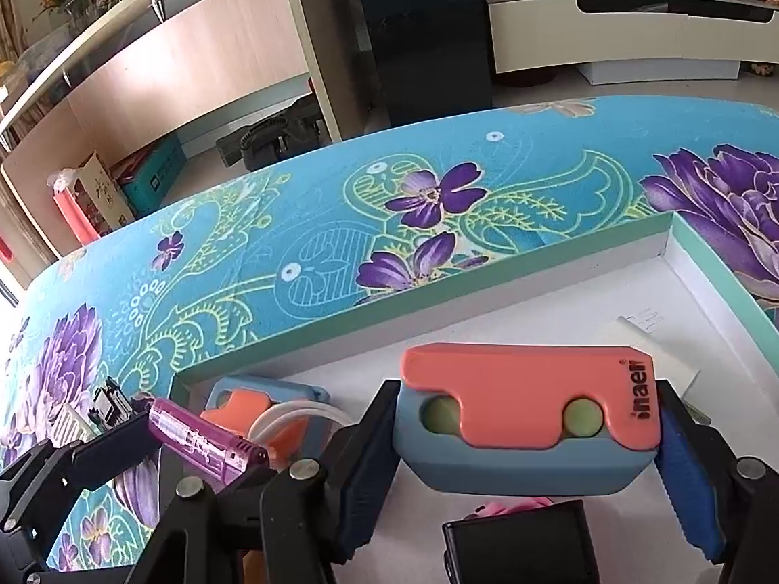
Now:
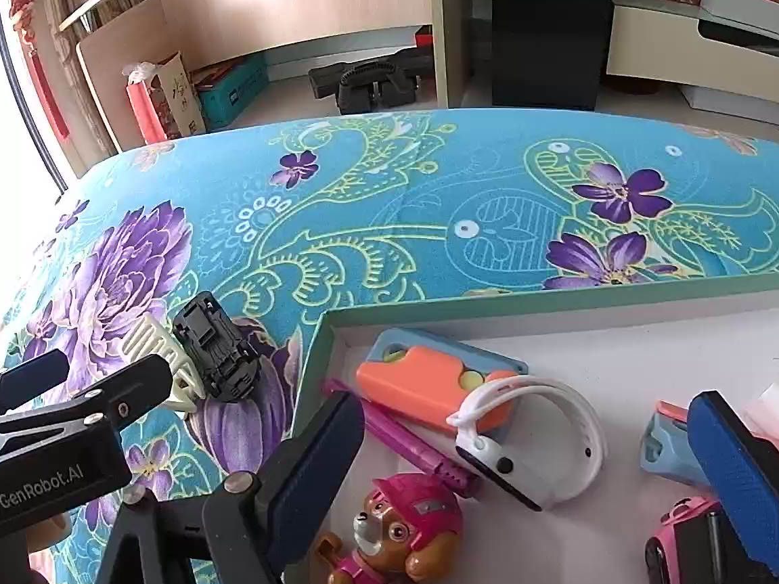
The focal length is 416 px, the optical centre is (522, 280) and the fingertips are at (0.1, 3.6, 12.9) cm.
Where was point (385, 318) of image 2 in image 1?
[219, 369]
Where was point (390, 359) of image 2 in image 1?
[221, 405]
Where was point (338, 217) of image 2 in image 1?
[197, 287]
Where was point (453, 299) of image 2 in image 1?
[265, 339]
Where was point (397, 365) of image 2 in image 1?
[224, 410]
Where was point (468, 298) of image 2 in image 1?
[275, 336]
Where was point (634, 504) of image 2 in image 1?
[441, 514]
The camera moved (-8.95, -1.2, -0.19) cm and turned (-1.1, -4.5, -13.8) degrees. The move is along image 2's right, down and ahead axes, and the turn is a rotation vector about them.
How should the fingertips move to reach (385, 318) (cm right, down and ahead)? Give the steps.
Same point in image 1: (219, 369)
Lens distortion: too large to triangulate
Estimated depth: about 18.6 cm
Right of the camera: about -6.4 cm
Down from the camera: about 1.8 cm
Offset = (right, down, depth) - fingertips = (-6.4, 1.8, 18.6) - (0.1, 3.6, 12.9) = (-6.5, -1.8, 5.7) cm
Is that point where the fingertips would close? no
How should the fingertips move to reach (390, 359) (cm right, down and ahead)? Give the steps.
Same point in image 1: (221, 405)
Lens distortion: too large to triangulate
Estimated depth: about 17.9 cm
Right of the camera: about -6.0 cm
Down from the camera: about 3.6 cm
Offset = (right, down, depth) - fingertips = (-6.0, 3.6, 17.9) - (0.1, 3.6, 12.9) = (-6.1, 0.0, 5.0) cm
Is that point where the fingertips would close? no
